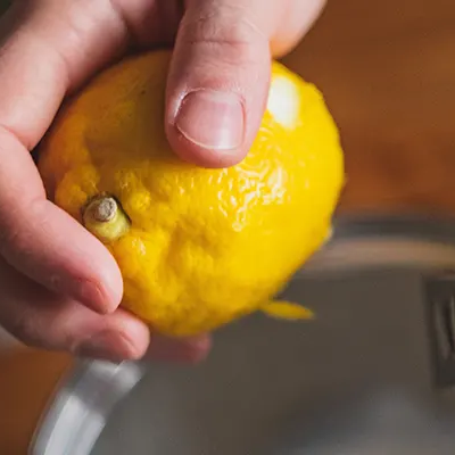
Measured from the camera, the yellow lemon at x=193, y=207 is 11 in away.
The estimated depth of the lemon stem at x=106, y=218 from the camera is 11 in.
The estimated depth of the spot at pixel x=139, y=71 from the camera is 12 in.
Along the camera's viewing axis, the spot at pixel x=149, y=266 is 11 in out.
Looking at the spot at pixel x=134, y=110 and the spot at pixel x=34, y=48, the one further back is the spot at pixel x=34, y=48.
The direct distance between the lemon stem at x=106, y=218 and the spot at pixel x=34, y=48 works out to 3 in.
